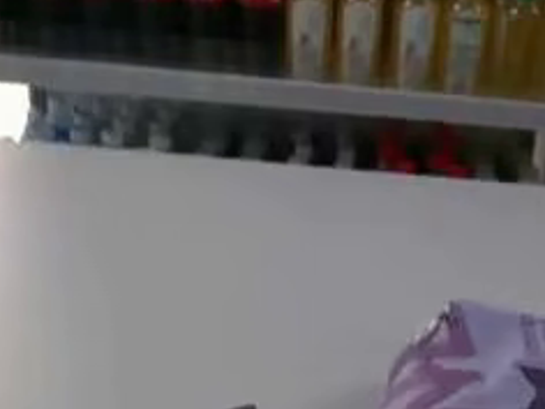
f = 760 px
The spot at <123, 121> and the spot at <453, 220>: distance?
A) 34.9 inches
B) 22.1 inches
-> A) 34.9 inches
Which has more distance from the camera: the spot at <278, 63> or the spot at <116, 340>?
A) the spot at <116, 340>
B) the spot at <278, 63>
-> B) the spot at <278, 63>
What's the distance from my viewpoint to the spot at <151, 389>?
A) 1.4 inches
B) 6.1 inches
C) 2.9 inches
D) 12.8 inches
-> D) 12.8 inches
Of the spot at <123, 121> and the spot at <453, 220>, which is a longer way from the camera?
A) the spot at <123, 121>
B) the spot at <453, 220>
-> A) the spot at <123, 121>
What's the camera depth reading for the spot at <412, 299>?
A) 3.6 inches
B) 15.7 inches
C) 7.5 inches
D) 32.6 inches
-> B) 15.7 inches
Depth of the spot at <382, 255> from the viewer?
A) 8.2 inches
B) 17.3 inches
C) 1.8 inches
D) 3.8 inches
-> B) 17.3 inches
